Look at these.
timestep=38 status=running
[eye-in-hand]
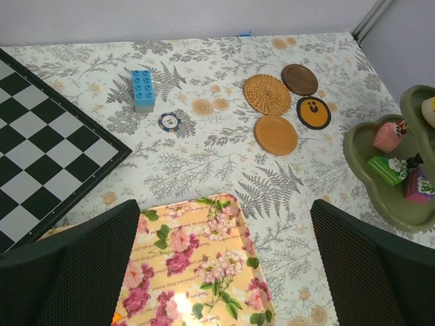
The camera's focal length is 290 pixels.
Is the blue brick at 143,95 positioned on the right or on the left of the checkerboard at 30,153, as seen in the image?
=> right
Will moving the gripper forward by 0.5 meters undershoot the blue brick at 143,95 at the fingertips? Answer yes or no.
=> no
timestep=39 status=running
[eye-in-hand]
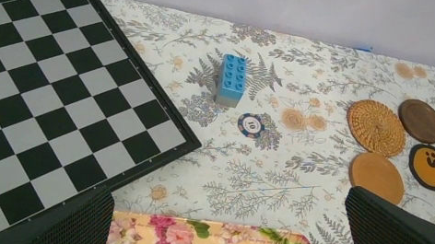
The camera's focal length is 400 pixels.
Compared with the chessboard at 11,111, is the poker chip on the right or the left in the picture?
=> right
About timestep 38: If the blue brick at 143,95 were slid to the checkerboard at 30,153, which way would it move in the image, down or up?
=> down
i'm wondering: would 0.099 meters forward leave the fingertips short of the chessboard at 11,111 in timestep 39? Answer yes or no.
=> yes
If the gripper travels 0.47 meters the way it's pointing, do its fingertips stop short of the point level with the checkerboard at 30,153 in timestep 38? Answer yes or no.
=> no
